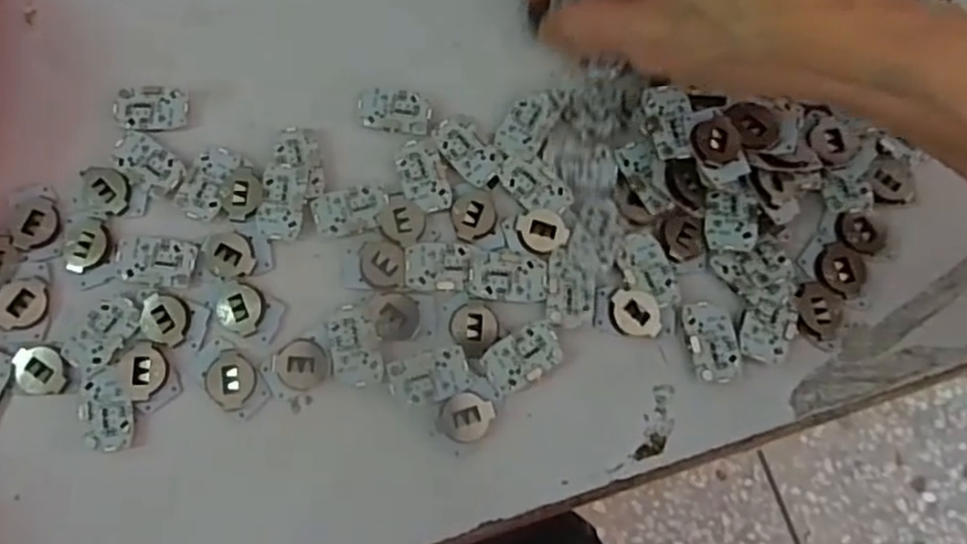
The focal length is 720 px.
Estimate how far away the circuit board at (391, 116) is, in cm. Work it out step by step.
Endpoints: (358, 106), (433, 117)
Actual size ≈ 3.0 cm
Size in pixels = √((433 − 358)² + (117 − 106)²) = 76 px
Distance = focal length × actual size ÷ size in pixels = 720 × 3.0 ÷ 76 = 28.4 cm
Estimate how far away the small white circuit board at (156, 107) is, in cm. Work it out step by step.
Endpoints: (113, 110), (190, 109)
Actual size ≈ 3.1 cm
Size in pixels = √((190 − 113)² + (110 − 109)²) = 77 px
Distance = focal length × actual size ÷ size in pixels = 720 × 3.1 ÷ 77 = 29.0 cm
